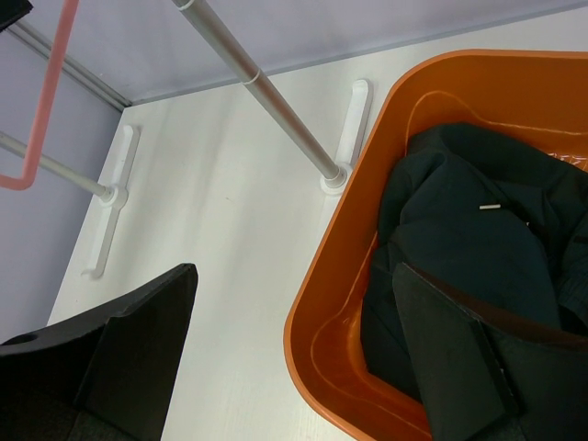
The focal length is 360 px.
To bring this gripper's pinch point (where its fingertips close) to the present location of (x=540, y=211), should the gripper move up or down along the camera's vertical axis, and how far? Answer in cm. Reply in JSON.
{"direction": "up", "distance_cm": 3.2}

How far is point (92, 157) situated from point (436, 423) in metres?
0.989

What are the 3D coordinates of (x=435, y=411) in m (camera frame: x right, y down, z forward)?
(0.041, 0.056, 0.106)

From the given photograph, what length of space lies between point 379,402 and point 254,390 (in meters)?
0.201

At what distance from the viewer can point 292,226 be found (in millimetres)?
579

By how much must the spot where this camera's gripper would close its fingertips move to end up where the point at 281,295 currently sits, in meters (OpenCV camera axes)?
(-0.023, 0.088, 0.395)

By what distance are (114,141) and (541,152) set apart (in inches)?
35.23

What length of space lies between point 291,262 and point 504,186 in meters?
0.306

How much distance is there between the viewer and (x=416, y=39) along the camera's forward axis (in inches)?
24.10

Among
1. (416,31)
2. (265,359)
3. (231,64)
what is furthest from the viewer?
(416,31)

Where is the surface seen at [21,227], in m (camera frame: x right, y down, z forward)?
(-0.583, 0.006, 0.751)

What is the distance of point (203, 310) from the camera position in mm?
595

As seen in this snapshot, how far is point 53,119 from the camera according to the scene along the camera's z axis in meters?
0.809

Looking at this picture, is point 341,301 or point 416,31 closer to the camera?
point 341,301

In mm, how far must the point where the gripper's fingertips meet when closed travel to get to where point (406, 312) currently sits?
47

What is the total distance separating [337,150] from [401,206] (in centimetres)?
19.9

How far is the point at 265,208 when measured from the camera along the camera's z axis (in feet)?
2.019

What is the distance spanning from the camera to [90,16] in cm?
68.6

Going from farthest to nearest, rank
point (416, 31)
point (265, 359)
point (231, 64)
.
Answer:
point (416, 31), point (265, 359), point (231, 64)

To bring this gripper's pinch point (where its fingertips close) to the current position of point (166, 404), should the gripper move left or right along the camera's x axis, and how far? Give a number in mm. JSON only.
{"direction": "left", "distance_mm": 42}

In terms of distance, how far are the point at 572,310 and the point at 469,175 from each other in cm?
15.4

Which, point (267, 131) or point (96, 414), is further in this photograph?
point (267, 131)

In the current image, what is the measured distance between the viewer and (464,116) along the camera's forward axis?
1.440 ft

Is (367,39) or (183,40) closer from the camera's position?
(367,39)

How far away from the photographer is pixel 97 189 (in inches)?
29.40

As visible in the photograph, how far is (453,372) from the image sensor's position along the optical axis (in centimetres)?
9.3

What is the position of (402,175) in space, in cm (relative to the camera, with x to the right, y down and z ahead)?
(11.8, -5.6, 40.4)
